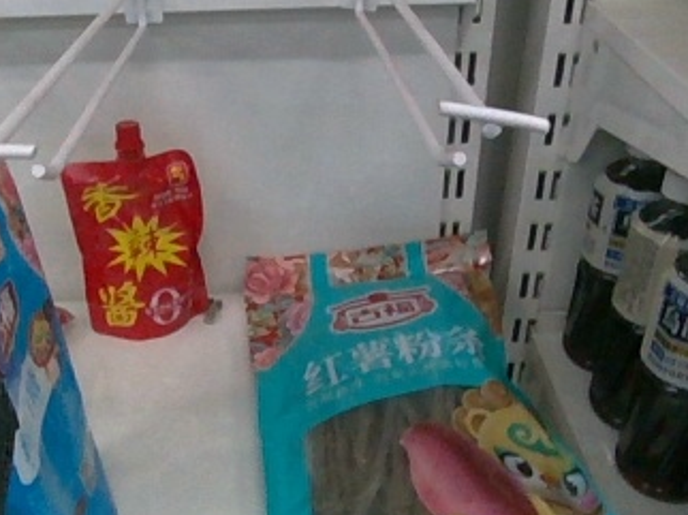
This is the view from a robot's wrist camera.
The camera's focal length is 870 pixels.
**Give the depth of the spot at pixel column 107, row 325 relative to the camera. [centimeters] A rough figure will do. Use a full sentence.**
The spot at pixel column 107, row 325 is at a depth of 67 cm.

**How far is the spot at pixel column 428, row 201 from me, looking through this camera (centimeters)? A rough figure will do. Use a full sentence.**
The distance between the lens and the spot at pixel column 428, row 201 is 71 cm.

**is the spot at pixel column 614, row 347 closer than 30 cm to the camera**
no

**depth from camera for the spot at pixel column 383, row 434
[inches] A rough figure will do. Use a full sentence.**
From the lens, the spot at pixel column 383, row 434 is about 21 in away.

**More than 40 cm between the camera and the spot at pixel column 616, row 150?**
yes

